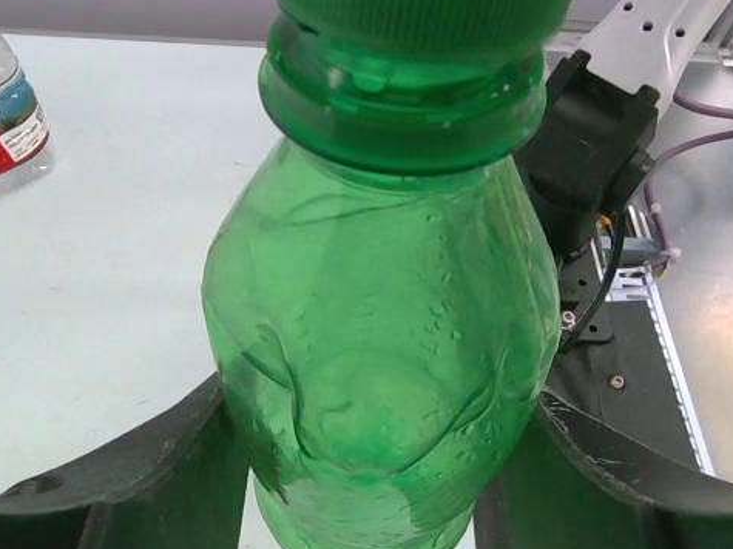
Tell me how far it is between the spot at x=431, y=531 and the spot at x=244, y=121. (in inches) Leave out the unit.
19.2
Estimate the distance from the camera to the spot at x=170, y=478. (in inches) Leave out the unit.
3.4
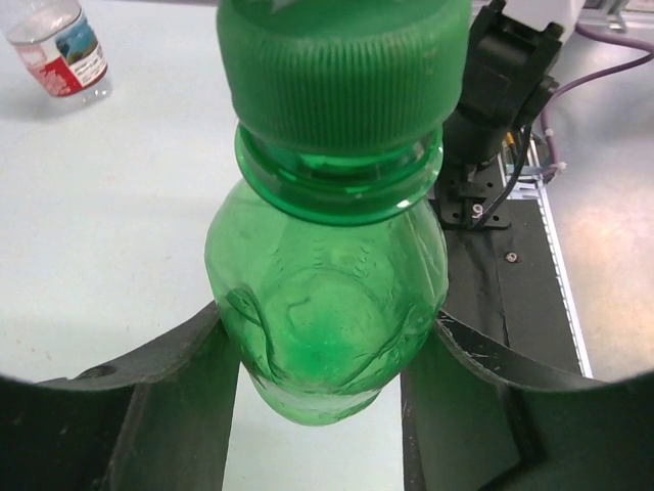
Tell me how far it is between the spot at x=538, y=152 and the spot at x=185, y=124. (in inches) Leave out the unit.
15.4
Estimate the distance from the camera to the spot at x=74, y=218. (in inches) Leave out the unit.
14.9
